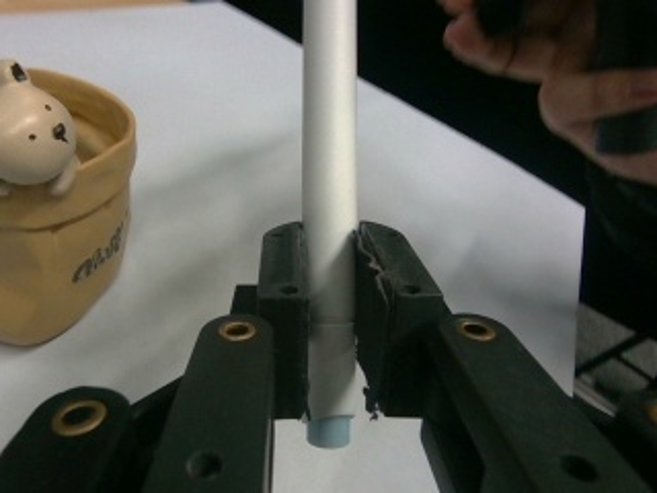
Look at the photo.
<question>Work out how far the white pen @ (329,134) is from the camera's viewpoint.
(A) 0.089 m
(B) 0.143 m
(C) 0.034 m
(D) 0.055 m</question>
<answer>A</answer>
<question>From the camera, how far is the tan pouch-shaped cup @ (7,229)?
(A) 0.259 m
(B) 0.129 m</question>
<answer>B</answer>
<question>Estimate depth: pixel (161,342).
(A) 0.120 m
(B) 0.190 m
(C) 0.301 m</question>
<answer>B</answer>
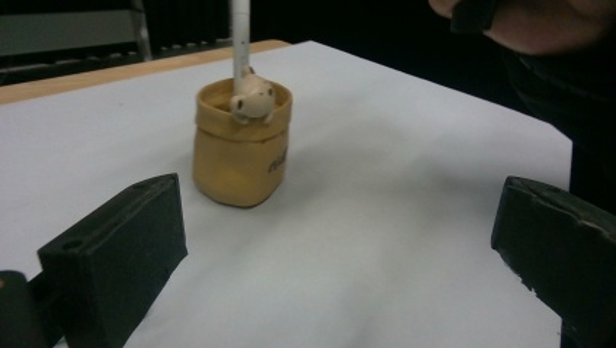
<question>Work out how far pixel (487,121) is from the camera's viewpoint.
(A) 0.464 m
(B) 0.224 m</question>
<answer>A</answer>
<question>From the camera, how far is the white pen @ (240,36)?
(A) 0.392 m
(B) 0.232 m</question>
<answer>B</answer>
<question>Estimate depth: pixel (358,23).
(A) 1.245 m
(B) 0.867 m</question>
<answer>A</answer>
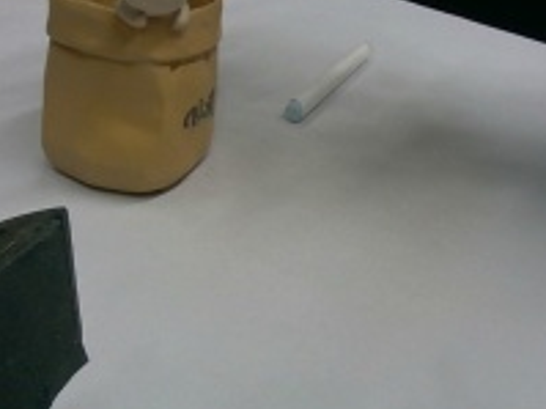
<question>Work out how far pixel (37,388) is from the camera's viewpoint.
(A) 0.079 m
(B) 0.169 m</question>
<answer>A</answer>
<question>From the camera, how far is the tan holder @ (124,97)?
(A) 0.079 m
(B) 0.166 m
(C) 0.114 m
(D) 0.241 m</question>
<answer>D</answer>
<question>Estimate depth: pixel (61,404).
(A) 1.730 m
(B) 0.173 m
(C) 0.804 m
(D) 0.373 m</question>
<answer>B</answer>
